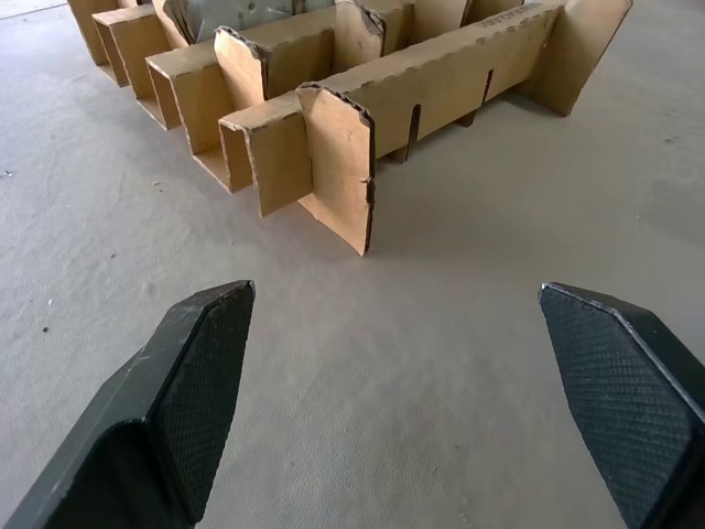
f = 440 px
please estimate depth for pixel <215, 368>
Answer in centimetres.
7.8 cm

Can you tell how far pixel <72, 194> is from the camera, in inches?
6.0 in

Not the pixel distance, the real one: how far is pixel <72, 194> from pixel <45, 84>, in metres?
0.088 m

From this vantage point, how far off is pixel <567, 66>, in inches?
7.8 in

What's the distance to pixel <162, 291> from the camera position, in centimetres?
12.8 cm

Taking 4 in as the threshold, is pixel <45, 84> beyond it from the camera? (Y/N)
Y

